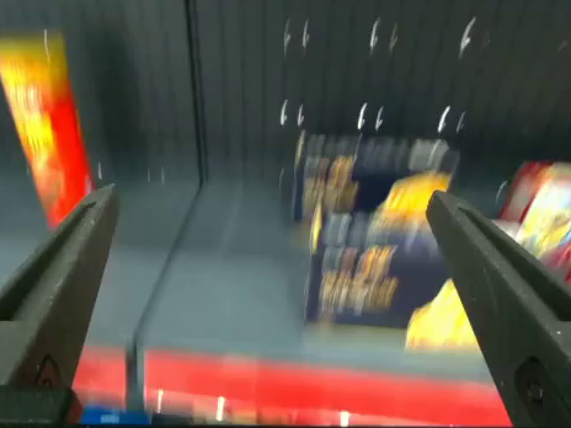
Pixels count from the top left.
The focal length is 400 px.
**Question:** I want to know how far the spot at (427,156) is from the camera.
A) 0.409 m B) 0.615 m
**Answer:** A

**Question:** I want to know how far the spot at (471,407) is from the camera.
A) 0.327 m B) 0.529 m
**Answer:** A

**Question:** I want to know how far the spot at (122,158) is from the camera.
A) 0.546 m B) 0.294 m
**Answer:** A

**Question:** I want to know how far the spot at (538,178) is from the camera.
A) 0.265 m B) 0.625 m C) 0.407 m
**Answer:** C

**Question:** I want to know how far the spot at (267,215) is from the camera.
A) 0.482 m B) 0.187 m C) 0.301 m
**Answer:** A

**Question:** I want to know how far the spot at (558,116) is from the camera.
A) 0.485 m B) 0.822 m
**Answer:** A

